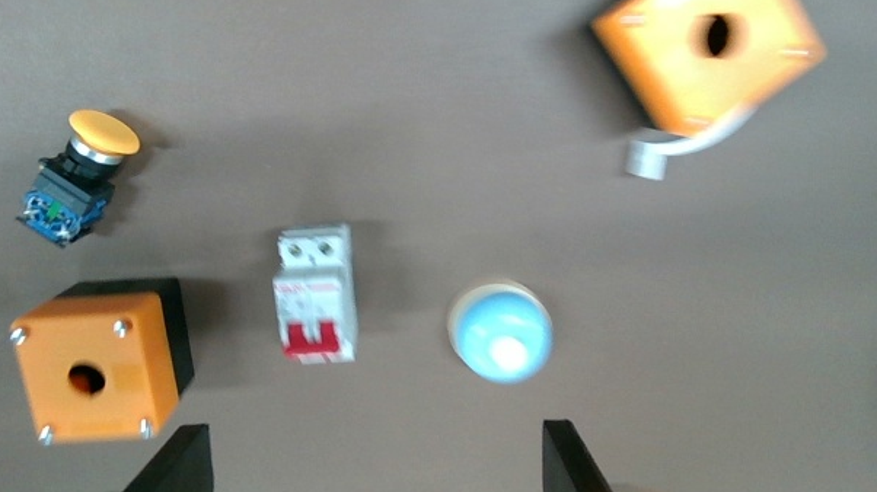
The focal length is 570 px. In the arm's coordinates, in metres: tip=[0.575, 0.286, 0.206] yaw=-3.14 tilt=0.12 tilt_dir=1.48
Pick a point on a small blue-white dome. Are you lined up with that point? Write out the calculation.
Small blue-white dome: pixel (500, 331)
Spot straight below the gripper: (398, 242)
Offset right in the picture: about 0.063 m
Offset up in the picture: about -0.046 m
Picture right, in the arm's axes = (cos(yaw), sin(yaw)) = (cos(-3.14), sin(-3.14)) = (-1.000, -0.002)
Picture up, in the arm's axes = (-sin(yaw), cos(yaw)) = (0.002, -1.000)
Move = offset right * picture right + offset up * picture up = 0.063 * (-1.000, -0.002) + (-0.046) * (0.002, -1.000) = (-0.063, 0.046) m
Goal = tip + move = (0.575, 0.286) + (-0.063, 0.046) = (0.512, 0.332) m
Length of the move = sqrt((-0.063)^2 + 0.046^2) = 0.078 m
Lined up (within 0.02 m)? 0.078 >= 0.02, so no
